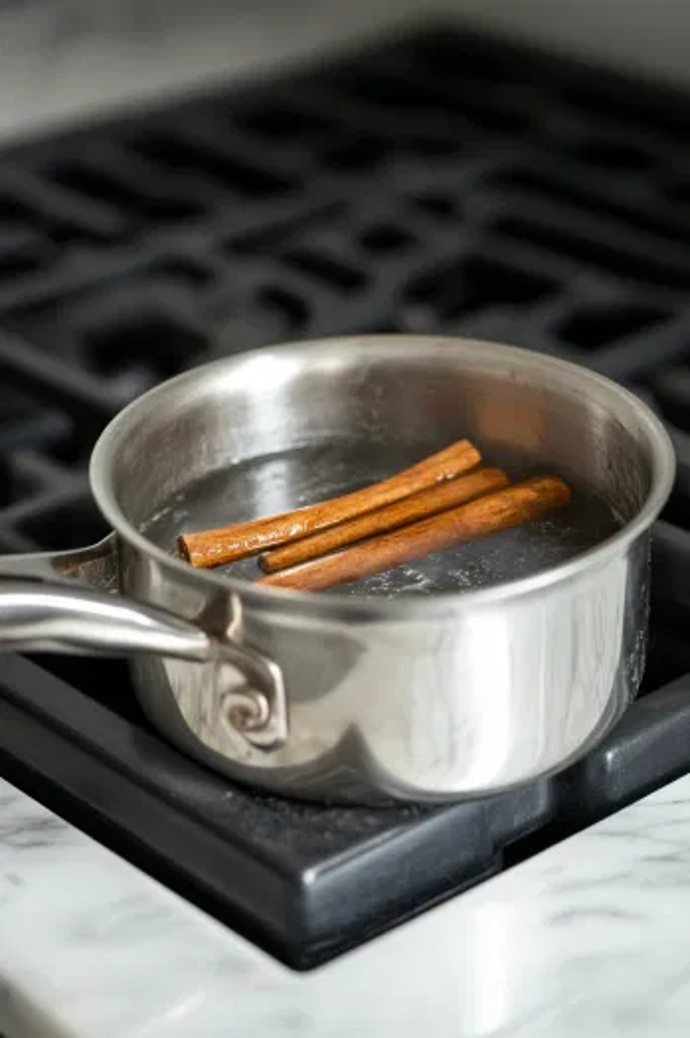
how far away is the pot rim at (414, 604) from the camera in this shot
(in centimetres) 79.2 cm
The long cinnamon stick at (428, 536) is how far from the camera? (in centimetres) 89.1 cm
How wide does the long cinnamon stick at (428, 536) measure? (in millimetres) 9 mm
